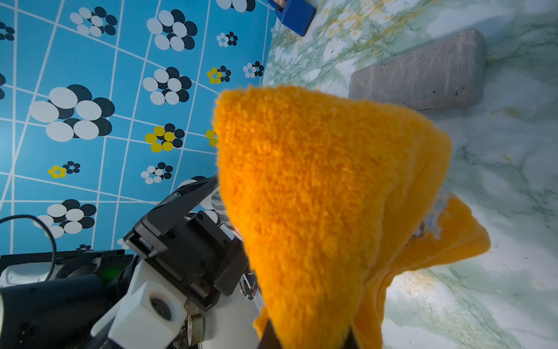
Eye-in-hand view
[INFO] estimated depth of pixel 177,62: 644 millimeters
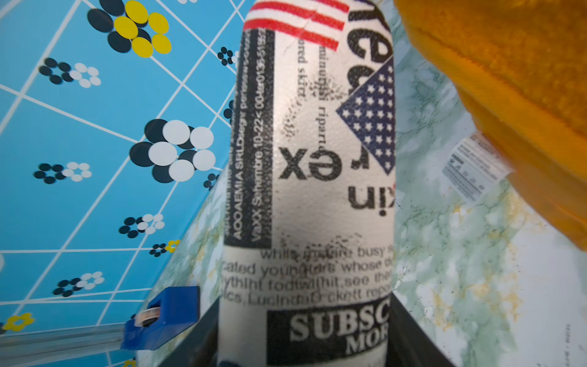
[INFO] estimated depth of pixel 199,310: 416 millimeters
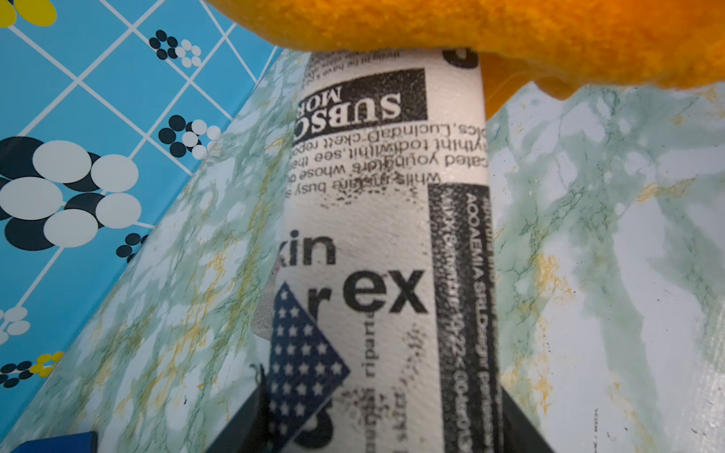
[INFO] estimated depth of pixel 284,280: 81 millimeters
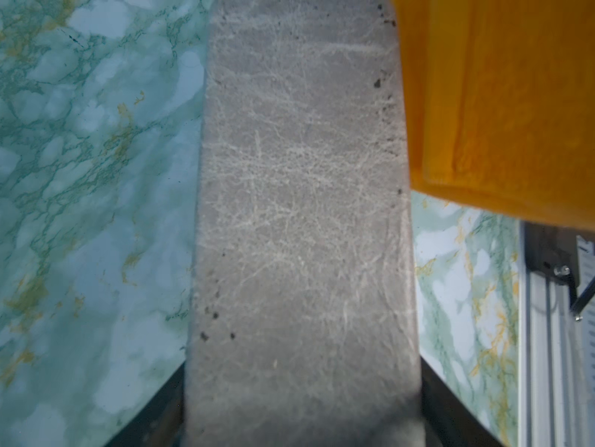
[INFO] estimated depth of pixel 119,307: 179 millimeters
